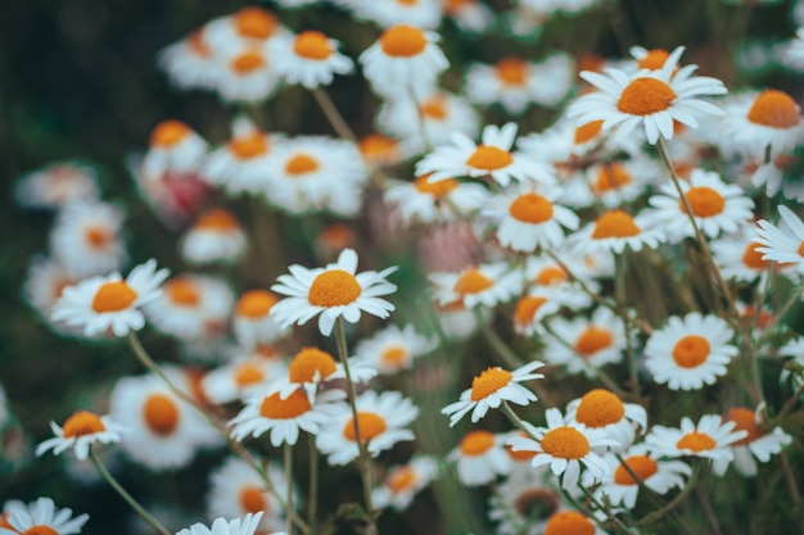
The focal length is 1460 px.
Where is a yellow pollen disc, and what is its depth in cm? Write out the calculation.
Pixel: (645, 96)
Edges: (617, 101), (674, 93)
Size in the image = sqrt((674 - 617)^2 + (101 - 93)^2) = 58 px
Real size: about 1.6 cm
Depth = focal length * real size / size in the image = 1460 * 1.6 / 58 = 40.3 cm
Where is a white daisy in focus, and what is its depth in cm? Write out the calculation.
Pixel: (332, 294)
Edges: (271, 308), (396, 286)
Size in the image = sqrt((396 - 271)^2 + (308 - 286)^2) = 127 px
Real size: about 3.5 cm
Depth = focal length * real size / size in the image = 1460 * 3.5 / 127 = 40.2 cm
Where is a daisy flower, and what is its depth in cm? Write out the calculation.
Pixel: (647, 99)
Edges: (569, 108), (726, 91)
Size in the image = sqrt((726 - 569)^2 + (108 - 91)^2) = 158 px
Real size: about 4.3 cm
Depth = focal length * real size / size in the image = 1460 * 4.3 / 158 = 39.7 cm
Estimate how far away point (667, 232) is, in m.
0.435
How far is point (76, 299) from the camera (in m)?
0.448
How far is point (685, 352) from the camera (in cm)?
41.2
